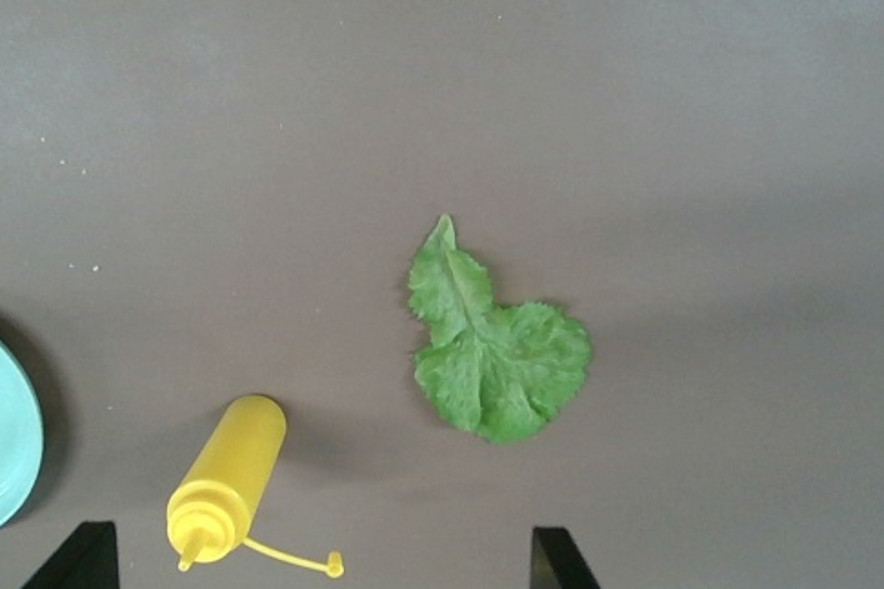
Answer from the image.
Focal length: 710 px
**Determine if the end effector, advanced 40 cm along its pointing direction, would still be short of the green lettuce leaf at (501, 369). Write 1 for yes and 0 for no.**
0

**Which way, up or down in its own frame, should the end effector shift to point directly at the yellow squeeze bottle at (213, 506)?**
Move down.

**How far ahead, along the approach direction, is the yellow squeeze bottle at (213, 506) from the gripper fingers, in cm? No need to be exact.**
Something like 21 cm.

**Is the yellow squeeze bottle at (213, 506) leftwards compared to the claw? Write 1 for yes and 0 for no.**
1

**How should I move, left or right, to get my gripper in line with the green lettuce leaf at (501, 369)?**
Right for the green lettuce leaf at (501, 369).

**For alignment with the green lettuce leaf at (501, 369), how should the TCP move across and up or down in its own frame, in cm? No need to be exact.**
You'd move 10 cm right and 4 cm down.

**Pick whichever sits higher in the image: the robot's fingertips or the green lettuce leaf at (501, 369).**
In the image, the green lettuce leaf at (501, 369) appears higher than the robot's fingertips.

